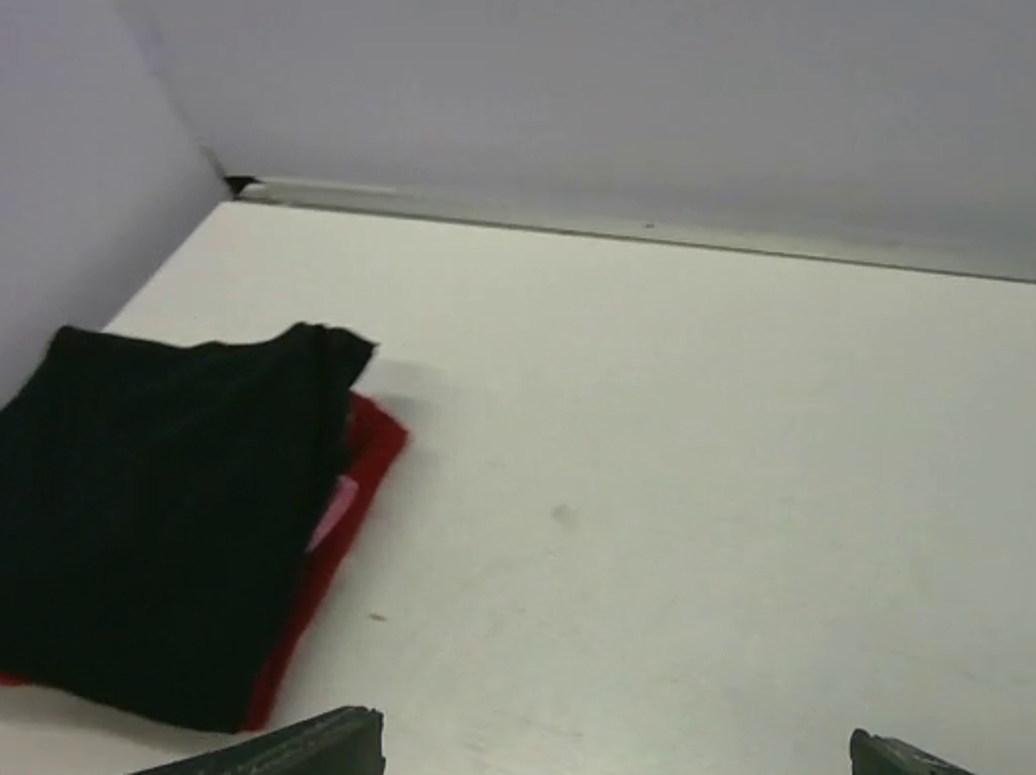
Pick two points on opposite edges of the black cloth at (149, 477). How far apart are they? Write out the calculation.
Real size ≈ 21.7 cm
Endpoints: (89, 696), (186, 348)
Apparent size = sqrt((186 - 89)^2 + (696 - 348)^2) = 361 px
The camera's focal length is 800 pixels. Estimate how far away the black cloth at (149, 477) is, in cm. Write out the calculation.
Depth = focal length * real size / apparent size = 800 * 21.7 / 361 = 48.1 cm
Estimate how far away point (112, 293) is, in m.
0.761
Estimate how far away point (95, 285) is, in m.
0.744
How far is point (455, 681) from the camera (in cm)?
42.9
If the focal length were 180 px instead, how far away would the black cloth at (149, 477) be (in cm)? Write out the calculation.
Depth = focal length * real size / apparent size = 180 * 21.7 / 361 = 10.8 cm
